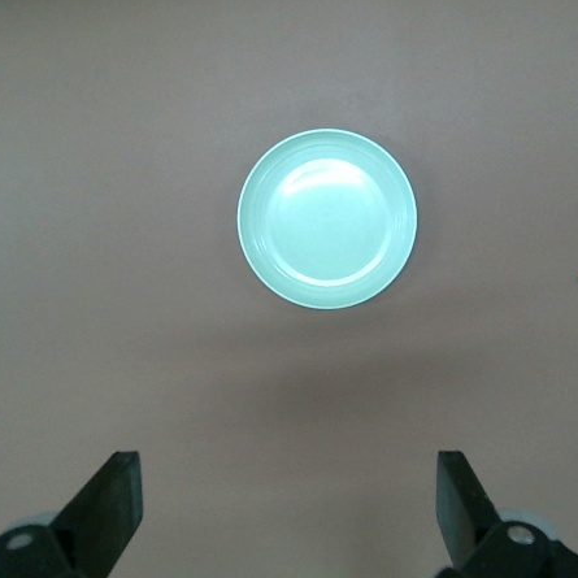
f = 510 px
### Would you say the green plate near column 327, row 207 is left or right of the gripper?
Easy: right.

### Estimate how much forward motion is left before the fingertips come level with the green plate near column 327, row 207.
The green plate near column 327, row 207: 41.4 cm.

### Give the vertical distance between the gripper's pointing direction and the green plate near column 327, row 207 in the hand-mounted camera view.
Target offset 9.9 cm up.

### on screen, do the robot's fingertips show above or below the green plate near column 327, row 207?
The robot's fingertips appear below the green plate near column 327, row 207 in the image.

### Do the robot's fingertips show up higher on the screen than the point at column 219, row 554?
Yes.

